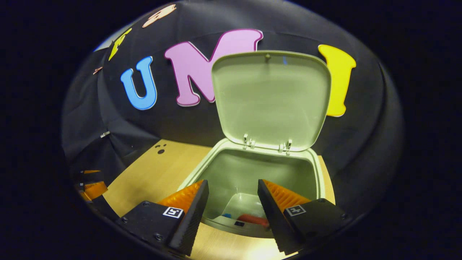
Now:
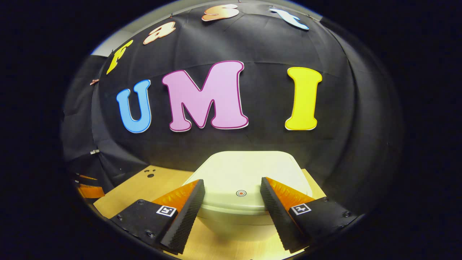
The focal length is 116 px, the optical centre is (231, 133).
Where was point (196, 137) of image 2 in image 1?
[206, 111]
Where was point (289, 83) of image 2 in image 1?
[321, 60]
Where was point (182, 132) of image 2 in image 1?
[190, 107]
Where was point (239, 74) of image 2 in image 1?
[257, 44]
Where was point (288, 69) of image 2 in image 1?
[319, 46]
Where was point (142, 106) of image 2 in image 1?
[146, 83]
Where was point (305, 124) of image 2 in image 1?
[333, 110]
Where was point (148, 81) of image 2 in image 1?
[150, 57]
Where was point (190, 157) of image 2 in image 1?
[201, 131]
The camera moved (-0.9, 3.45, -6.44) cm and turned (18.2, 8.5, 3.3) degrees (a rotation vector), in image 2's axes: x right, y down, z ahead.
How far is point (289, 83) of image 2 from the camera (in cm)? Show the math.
In image 1: (321, 60)
Lens distortion: too large to triangulate
Depth: about 34.6 cm
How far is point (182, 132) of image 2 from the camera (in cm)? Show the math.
In image 1: (190, 107)
Lens distortion: too large to triangulate
Depth: about 49.0 cm
